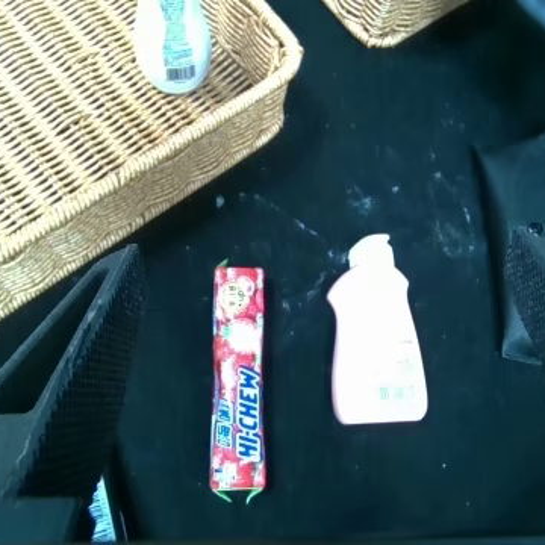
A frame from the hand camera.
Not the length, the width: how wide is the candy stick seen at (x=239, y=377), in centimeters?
2.7
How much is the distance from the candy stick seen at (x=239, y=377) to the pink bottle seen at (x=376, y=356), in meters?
0.079
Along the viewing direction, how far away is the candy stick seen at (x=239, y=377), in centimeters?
27.7
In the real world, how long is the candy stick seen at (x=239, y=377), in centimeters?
12.5
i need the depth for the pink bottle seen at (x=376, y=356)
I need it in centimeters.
28.1
